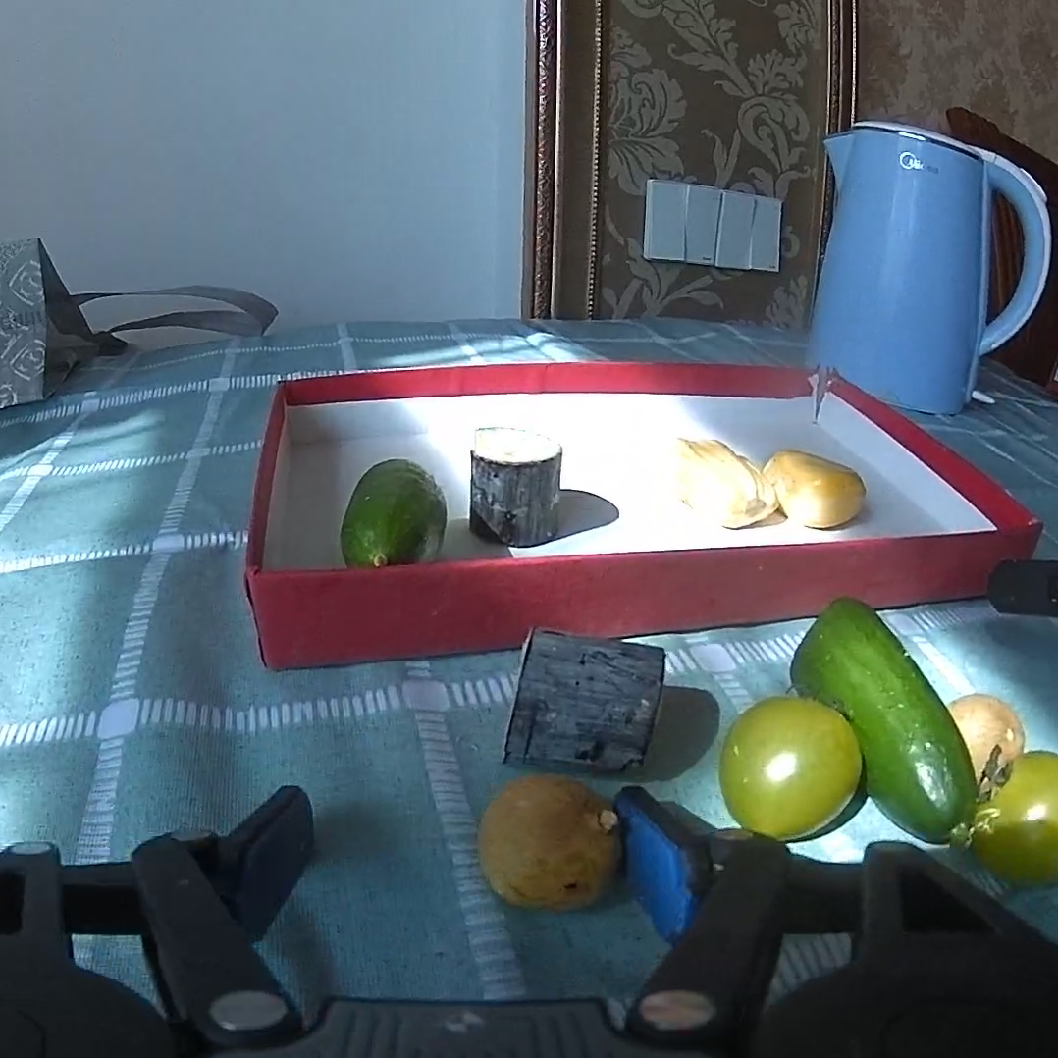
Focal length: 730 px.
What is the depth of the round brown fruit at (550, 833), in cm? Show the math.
Actual size ≈ 2.8 cm
Edges: (550, 774), (550, 910)
Size in pixels = 910 - 774 = 136 px
Distance from the camera = focal length × actual size / size in pixels = 730 × 2.8 / 136 = 15.0 cm
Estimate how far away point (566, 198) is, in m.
0.627
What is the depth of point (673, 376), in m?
0.377
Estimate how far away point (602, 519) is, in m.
0.287
